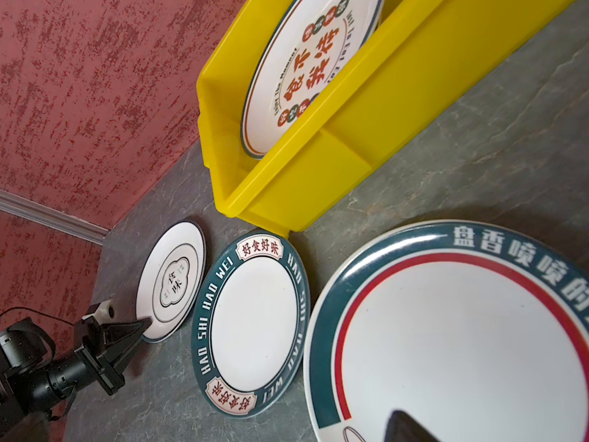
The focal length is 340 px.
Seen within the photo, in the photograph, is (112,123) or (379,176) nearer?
(379,176)

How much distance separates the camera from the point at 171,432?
0.39m

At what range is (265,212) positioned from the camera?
31.8cm

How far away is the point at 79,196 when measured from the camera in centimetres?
77.4

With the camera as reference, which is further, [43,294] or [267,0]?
[43,294]

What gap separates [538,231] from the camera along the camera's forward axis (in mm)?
239

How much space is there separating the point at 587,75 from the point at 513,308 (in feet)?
0.45

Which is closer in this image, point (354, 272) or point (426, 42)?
point (426, 42)

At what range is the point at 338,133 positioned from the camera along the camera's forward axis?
11.06 inches

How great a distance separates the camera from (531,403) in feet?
0.67

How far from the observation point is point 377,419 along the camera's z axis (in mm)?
249

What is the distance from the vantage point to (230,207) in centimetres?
29.3

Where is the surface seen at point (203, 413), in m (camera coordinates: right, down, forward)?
(-0.103, 0.205, 0.367)

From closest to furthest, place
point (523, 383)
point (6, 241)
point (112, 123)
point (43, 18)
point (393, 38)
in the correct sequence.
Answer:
point (523, 383) → point (393, 38) → point (43, 18) → point (112, 123) → point (6, 241)

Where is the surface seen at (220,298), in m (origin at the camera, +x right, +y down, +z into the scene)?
(-0.092, 0.089, 0.407)

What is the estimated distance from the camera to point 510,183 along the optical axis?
10.18 inches

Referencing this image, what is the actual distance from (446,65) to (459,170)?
6.8 cm

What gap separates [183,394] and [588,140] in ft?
1.38

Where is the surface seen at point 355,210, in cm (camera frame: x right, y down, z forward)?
(4.9, -0.8, 33.0)

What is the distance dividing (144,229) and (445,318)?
596 mm

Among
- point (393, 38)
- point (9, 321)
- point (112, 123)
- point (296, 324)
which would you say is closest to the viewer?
point (393, 38)

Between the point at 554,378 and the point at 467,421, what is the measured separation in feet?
0.15

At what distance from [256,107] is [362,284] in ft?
0.78
